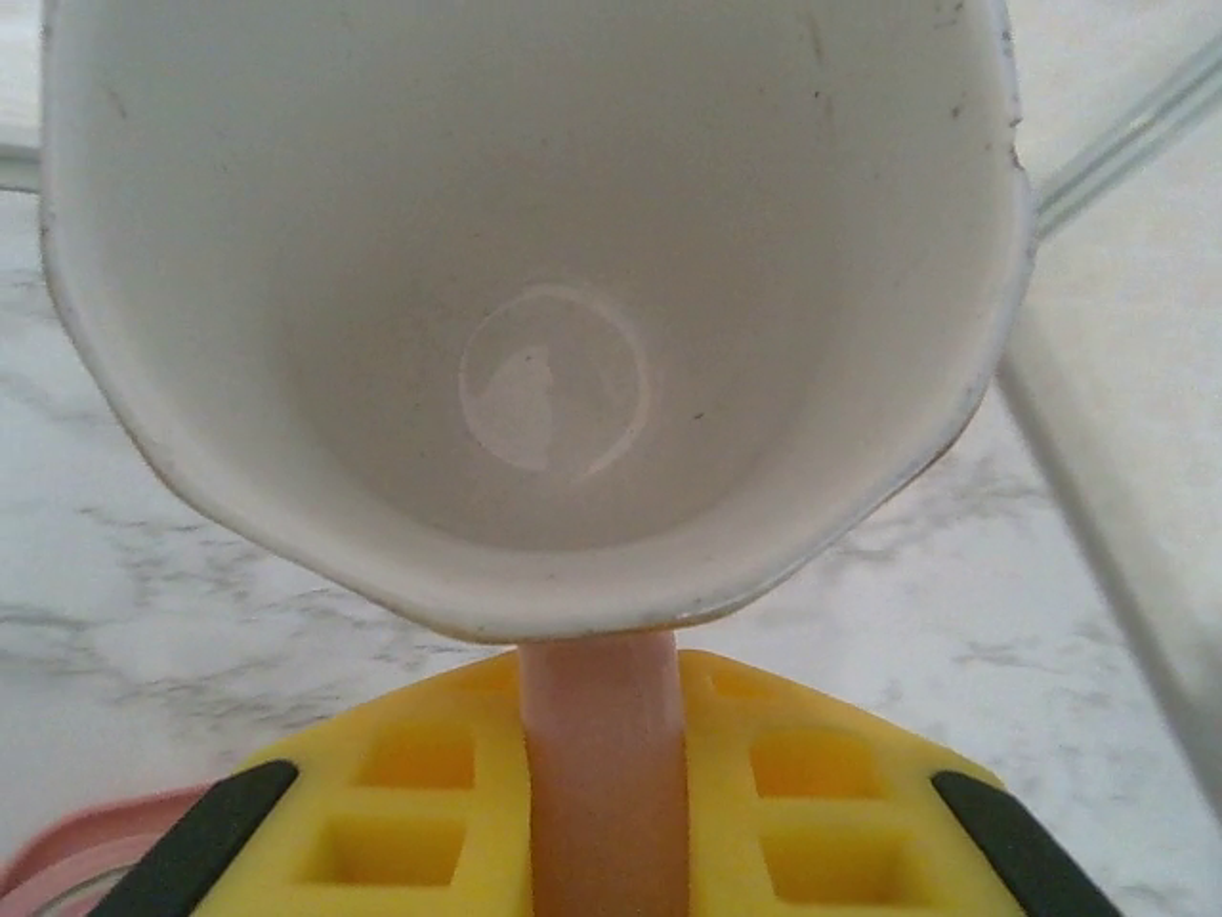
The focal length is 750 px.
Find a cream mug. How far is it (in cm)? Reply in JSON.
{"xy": [541, 316], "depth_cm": 12.7}
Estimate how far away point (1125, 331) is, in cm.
67.4
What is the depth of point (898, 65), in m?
0.076
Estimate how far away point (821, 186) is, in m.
0.090
